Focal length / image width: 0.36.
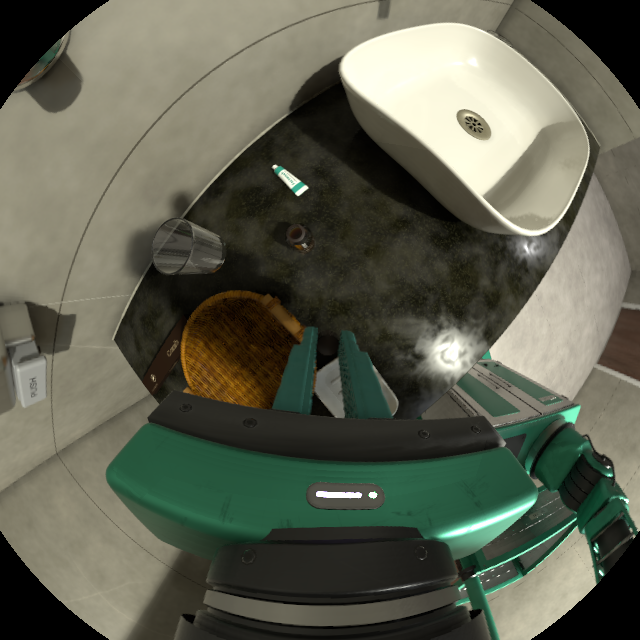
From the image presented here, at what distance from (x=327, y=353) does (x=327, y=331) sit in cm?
2.0

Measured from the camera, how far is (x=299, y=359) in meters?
0.14

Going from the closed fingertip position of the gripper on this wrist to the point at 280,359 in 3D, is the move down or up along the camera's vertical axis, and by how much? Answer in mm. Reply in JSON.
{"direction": "down", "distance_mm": 38}

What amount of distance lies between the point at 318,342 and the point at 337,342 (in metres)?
0.02

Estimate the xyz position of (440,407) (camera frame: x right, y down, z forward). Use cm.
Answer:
(38.1, 27.7, 62.6)

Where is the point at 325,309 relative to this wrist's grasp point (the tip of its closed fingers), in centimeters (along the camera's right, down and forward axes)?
(0.0, -3.4, 11.2)

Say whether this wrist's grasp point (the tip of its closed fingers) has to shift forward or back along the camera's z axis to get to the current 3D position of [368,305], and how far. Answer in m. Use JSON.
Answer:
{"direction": "forward", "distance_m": 0.106}

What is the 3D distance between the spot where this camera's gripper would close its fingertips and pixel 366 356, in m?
0.06

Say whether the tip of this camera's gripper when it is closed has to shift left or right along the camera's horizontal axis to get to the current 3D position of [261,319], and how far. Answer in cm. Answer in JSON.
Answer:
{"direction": "left", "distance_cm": 9.1}

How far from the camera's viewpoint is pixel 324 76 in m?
0.23

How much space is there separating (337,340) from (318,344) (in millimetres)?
17

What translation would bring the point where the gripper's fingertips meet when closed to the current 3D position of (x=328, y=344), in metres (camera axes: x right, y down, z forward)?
(0.000, 0.002, -0.006)

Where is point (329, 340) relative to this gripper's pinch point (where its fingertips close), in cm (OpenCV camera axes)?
(0.1, -0.1, -0.7)

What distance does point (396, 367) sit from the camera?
322 millimetres

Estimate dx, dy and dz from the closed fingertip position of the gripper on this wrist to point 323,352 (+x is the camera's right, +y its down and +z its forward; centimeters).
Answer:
(-0.4, 1.0, -0.4)

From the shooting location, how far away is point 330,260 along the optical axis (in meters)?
0.31

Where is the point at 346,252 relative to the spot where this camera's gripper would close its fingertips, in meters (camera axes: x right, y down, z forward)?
(0.029, -0.111, 0.098)

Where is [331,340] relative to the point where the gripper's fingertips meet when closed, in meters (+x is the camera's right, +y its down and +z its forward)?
(0.003, -0.001, -0.007)

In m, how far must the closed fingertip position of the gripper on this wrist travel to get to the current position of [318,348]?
0.01

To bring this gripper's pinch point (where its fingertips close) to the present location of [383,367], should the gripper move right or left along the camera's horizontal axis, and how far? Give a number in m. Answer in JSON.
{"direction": "right", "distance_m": 0.086}
